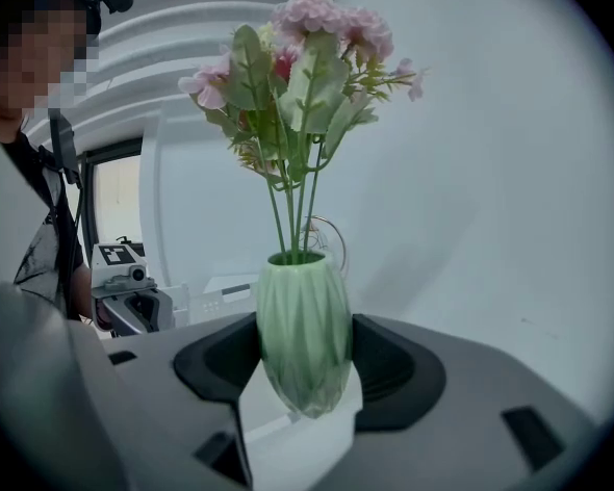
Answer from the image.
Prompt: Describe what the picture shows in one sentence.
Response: A gripper with black fingers holds a pale green ribbed vase of pink flowers in front of a white wall, while a person stands at the left near another device.

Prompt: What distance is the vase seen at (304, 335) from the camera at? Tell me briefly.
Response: I'd say 6.7 centimetres.

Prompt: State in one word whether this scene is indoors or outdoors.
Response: Indoors

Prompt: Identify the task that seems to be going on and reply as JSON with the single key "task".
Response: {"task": "gripping and holding a vase of flowers"}

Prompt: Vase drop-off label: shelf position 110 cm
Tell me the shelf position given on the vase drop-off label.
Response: It is 110 cm.

